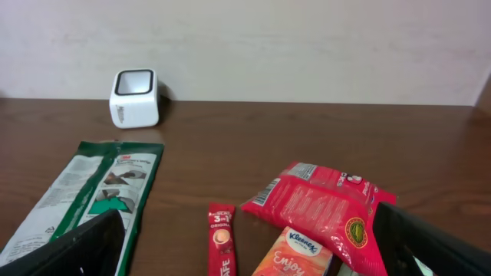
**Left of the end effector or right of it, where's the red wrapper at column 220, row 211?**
Left

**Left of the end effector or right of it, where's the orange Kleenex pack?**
Right

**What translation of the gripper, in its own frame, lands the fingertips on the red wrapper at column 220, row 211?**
Left 28 mm, down 135 mm, forward 162 mm

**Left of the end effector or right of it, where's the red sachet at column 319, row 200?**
Right

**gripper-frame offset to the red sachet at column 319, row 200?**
Right 84 mm, down 107 mm, forward 150 mm

